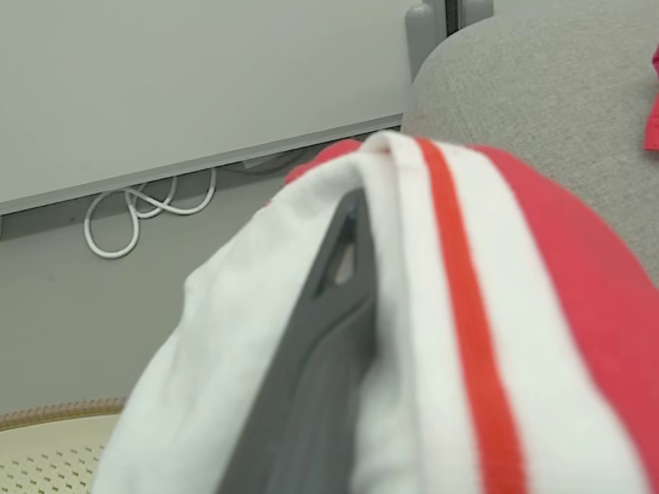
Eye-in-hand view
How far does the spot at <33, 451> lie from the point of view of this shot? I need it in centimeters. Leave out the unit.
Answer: 53.0
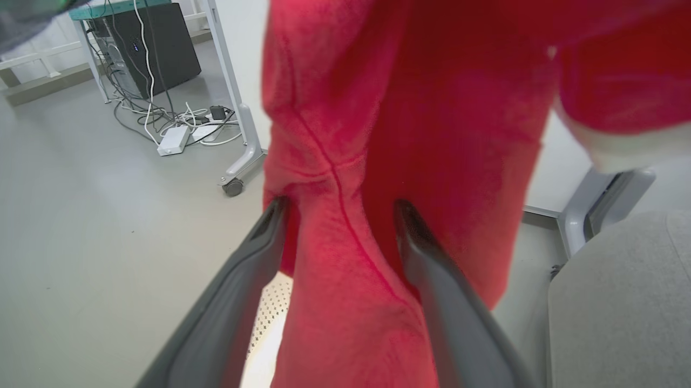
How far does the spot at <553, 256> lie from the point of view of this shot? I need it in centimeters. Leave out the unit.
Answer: 64.5
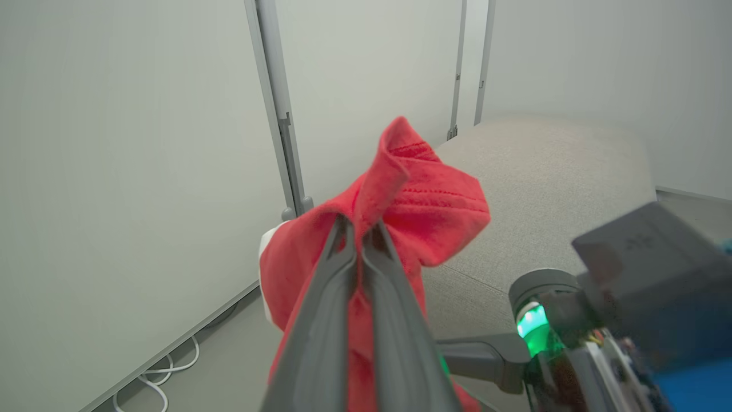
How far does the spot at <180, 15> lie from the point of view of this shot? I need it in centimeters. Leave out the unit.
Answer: 49.0
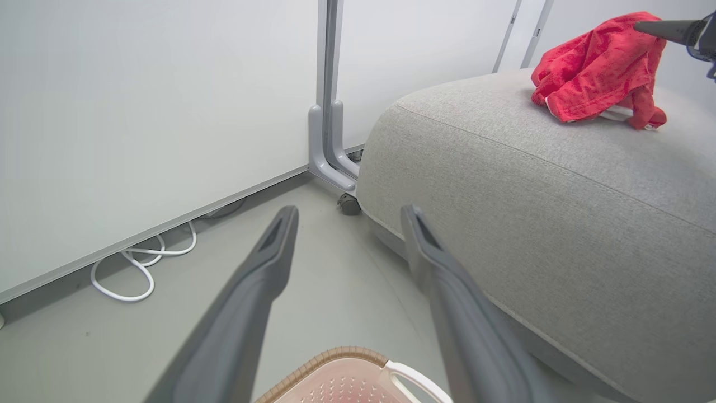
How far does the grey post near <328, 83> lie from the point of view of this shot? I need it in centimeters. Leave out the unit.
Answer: 69.6
